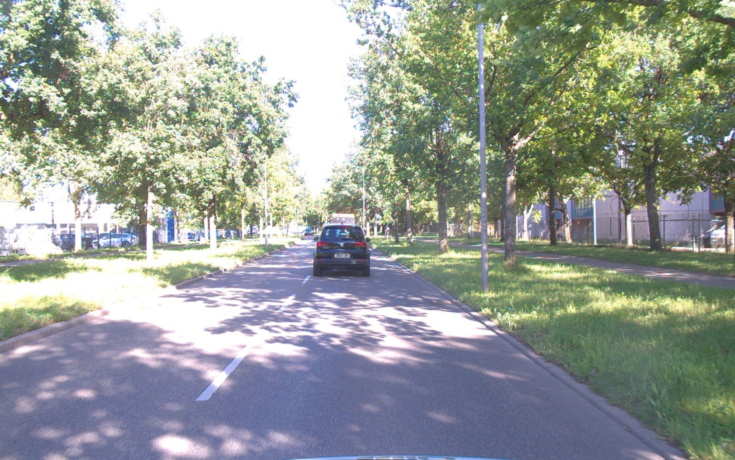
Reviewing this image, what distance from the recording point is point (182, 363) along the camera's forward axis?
728cm

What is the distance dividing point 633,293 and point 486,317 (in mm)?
3685

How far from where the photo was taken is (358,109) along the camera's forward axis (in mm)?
29325

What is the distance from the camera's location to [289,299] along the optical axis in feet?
44.2

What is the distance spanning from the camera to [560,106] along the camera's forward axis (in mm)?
19308

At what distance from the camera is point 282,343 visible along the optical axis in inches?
326

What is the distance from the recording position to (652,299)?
11479mm

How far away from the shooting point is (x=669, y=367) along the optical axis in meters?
5.93

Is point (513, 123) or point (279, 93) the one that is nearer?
point (513, 123)

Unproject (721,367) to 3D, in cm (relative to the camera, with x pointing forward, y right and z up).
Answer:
(618, 348, -135)

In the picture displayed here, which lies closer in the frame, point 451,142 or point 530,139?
point 530,139

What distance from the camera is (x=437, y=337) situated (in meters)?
8.91

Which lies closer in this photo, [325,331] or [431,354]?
[431,354]

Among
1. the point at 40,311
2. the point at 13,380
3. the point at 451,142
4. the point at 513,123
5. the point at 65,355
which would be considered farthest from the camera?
the point at 451,142

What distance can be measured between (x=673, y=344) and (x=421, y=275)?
13001 mm

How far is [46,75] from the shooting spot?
495 inches

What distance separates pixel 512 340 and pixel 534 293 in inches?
152

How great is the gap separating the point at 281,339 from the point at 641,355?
15.2ft

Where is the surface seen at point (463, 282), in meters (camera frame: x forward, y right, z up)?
(15.83, 2.31, -1.36)

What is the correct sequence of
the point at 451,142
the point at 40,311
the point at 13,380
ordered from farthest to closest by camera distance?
the point at 451,142 → the point at 40,311 → the point at 13,380

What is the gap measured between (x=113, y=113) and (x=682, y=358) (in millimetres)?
13916

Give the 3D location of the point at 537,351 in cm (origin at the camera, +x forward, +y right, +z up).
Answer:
(780, 207, -150)

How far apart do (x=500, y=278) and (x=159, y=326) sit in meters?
9.00
